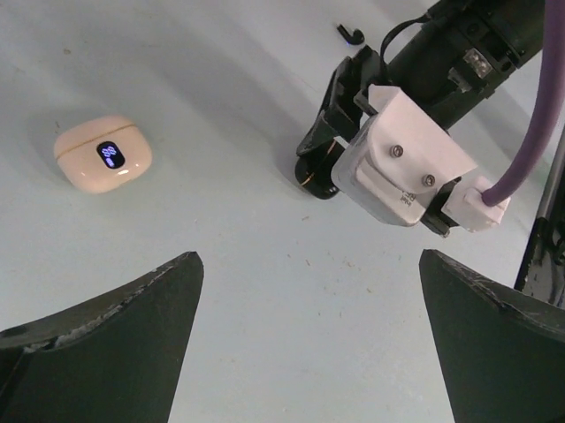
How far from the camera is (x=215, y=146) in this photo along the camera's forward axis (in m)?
0.307

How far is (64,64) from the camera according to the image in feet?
0.911

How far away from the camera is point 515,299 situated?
0.297 feet

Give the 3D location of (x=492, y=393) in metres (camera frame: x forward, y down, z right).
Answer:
(0.085, 0.043, 0.050)

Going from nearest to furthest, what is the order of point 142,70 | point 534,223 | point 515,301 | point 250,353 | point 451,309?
1. point 515,301
2. point 451,309
3. point 250,353
4. point 142,70
5. point 534,223

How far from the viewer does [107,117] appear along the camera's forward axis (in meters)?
0.262

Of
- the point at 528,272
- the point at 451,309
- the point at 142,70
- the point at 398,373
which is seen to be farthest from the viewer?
the point at 528,272

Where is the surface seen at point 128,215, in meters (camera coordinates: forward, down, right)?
(0.268, 0.003, -0.104)

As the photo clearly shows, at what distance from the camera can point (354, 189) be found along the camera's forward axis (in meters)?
0.172

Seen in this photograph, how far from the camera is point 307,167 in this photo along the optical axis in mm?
313

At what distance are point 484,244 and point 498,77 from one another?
0.819ft

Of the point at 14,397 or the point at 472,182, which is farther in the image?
the point at 472,182

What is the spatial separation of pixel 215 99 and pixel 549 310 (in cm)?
28.5

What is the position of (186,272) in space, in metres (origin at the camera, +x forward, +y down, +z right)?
(0.137, 0.021, -0.034)

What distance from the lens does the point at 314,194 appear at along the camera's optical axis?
1.050 feet

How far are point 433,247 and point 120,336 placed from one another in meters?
0.340

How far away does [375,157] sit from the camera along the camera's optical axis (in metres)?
0.160

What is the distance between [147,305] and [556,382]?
95 millimetres

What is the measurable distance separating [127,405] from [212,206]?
20.4 cm

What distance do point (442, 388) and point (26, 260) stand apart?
34.1 centimetres

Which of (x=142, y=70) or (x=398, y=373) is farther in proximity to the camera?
(x=398, y=373)

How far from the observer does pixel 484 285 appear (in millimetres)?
102

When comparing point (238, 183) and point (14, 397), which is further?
point (238, 183)
